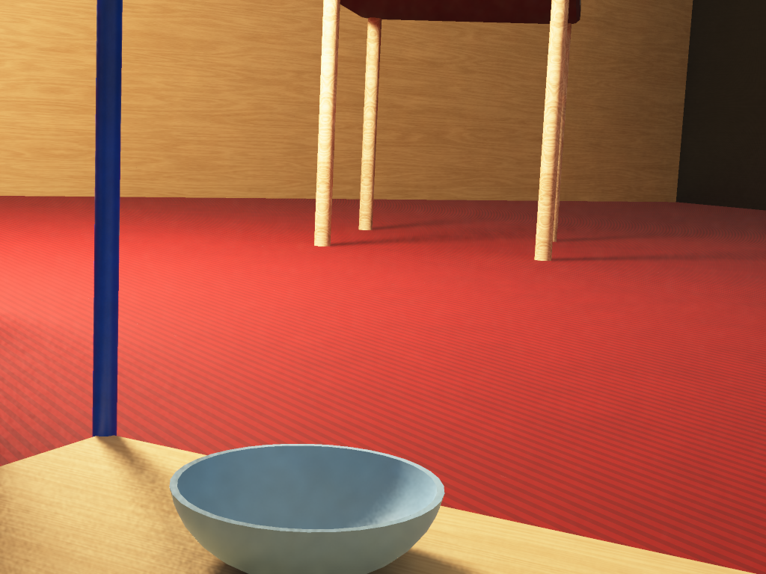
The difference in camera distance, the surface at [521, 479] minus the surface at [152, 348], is -12.3in.
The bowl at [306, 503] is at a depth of 18.6in.
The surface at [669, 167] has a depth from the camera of 163.3in.
